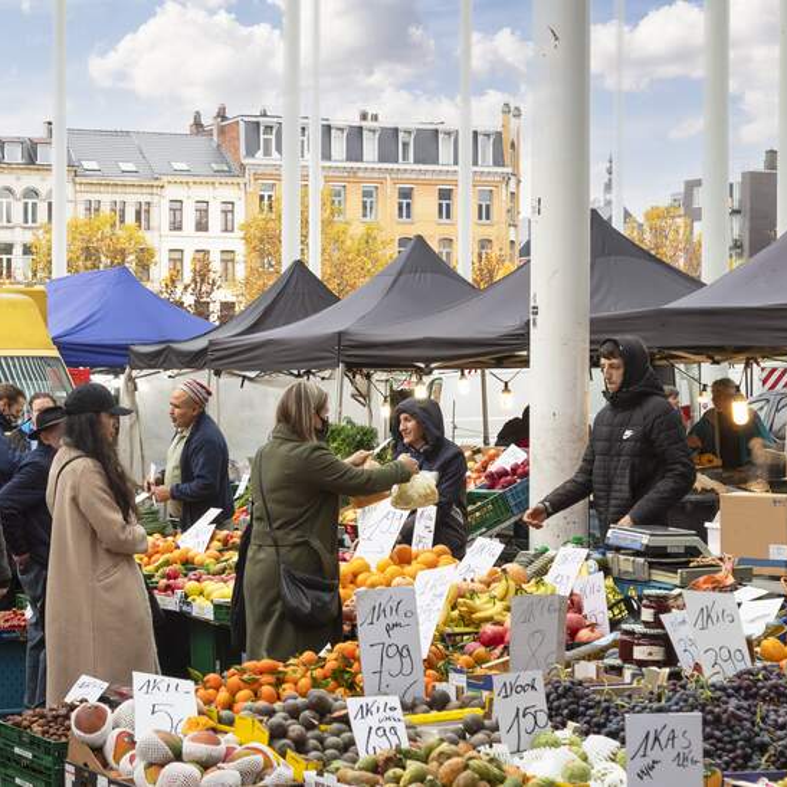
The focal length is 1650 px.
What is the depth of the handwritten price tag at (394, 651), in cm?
587.1
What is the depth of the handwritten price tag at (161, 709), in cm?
566.0
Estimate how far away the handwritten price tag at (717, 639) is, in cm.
598.0
